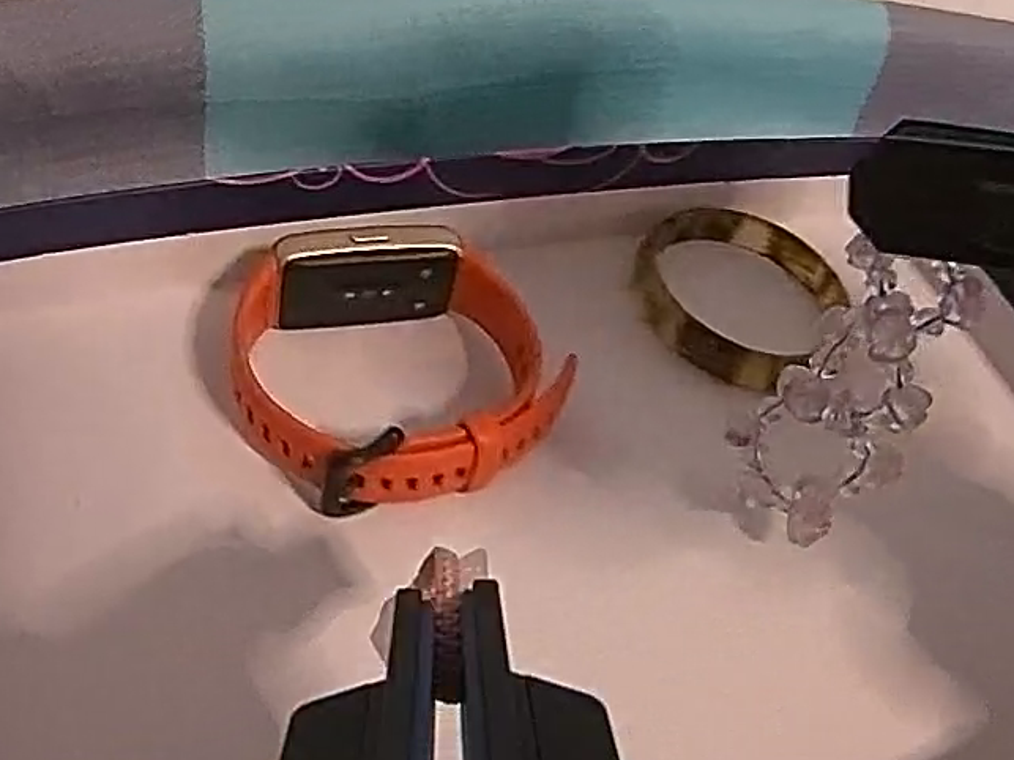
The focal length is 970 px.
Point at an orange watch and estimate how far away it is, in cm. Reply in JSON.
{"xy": [399, 270], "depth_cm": 21.5}
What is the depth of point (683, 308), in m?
0.234
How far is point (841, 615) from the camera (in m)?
0.193
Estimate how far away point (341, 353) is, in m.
0.218
